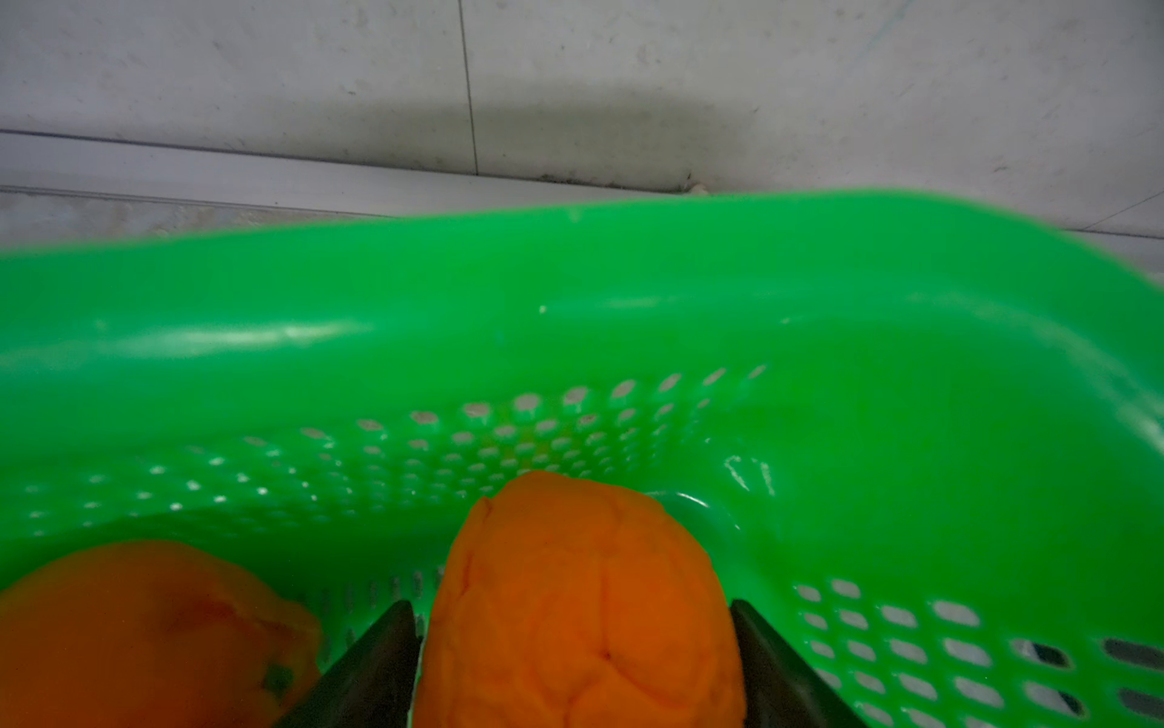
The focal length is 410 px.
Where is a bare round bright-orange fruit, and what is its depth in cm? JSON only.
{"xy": [584, 633], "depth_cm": 6.6}
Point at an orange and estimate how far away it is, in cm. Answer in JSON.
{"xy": [143, 635], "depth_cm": 6.9}
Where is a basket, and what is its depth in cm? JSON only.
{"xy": [855, 327], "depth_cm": 5.5}
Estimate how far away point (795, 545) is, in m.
0.114
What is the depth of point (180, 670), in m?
0.072
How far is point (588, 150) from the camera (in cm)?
16.3
